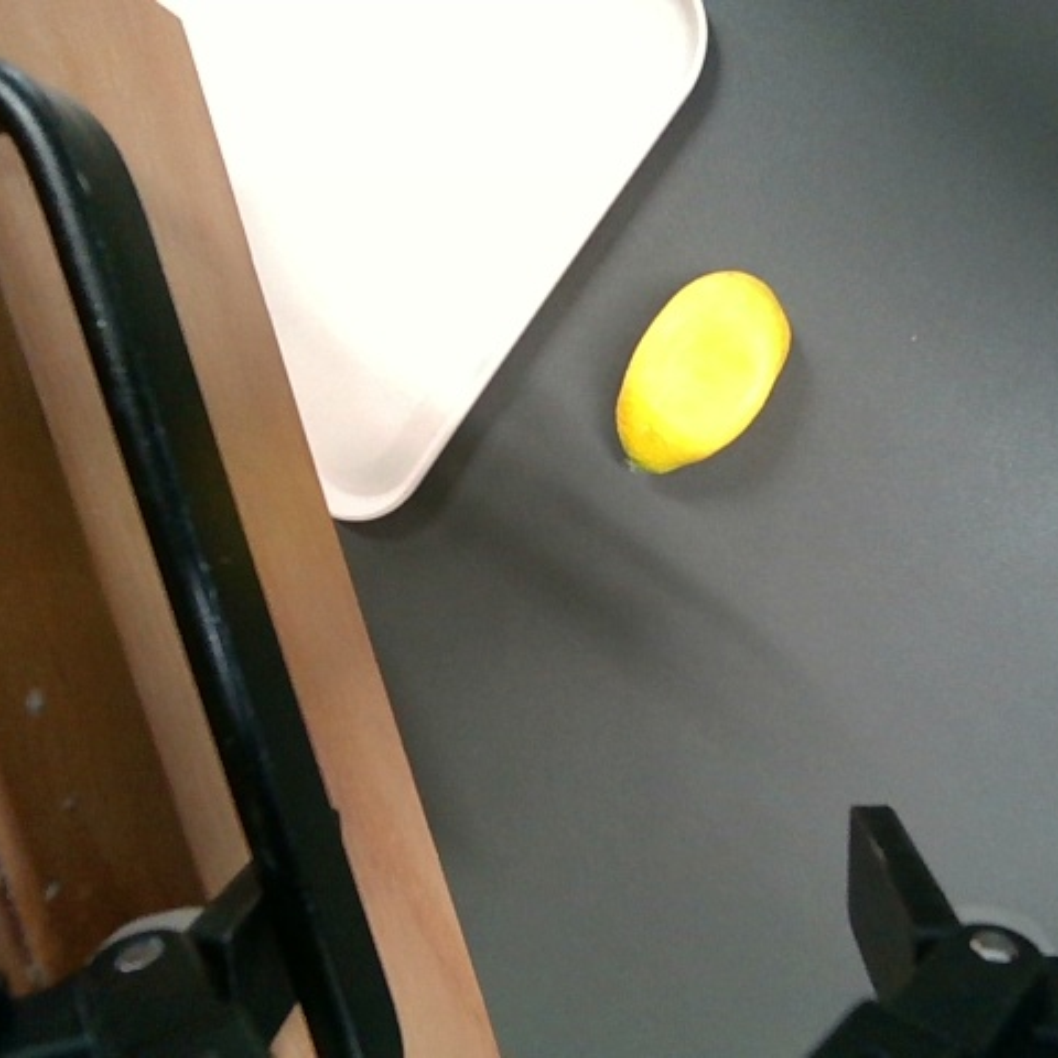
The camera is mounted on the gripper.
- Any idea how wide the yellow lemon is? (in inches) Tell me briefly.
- 2.1 inches wide.
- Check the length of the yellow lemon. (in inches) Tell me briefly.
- Approximately 3.4 inches.
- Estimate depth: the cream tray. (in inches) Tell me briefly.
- It's about 14.1 inches away.
